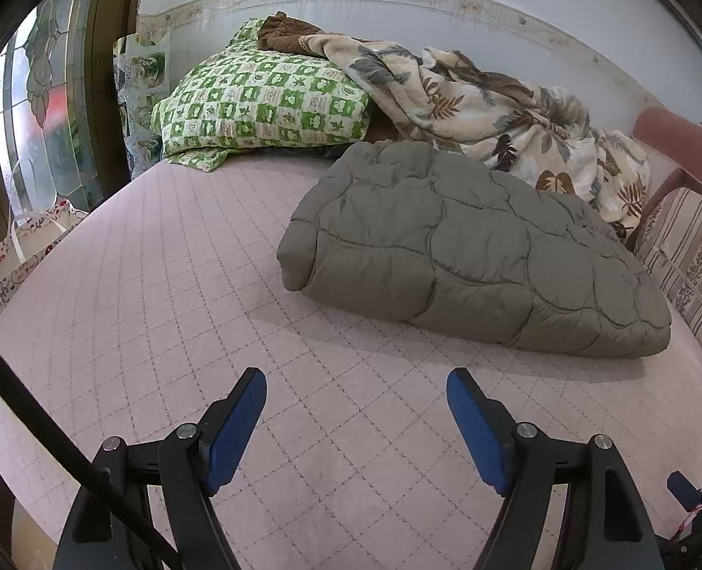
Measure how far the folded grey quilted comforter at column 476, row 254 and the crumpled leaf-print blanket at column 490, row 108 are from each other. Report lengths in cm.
Roughly 52.9 cm
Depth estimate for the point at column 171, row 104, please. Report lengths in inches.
Roughly 19.7 in
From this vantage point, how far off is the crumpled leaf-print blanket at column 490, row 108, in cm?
Roughly 51.9 cm
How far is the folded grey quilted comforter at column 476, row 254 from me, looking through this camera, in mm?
Roughly 227 mm
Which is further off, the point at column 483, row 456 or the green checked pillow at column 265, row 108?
The green checked pillow at column 265, row 108
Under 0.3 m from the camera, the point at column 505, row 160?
No
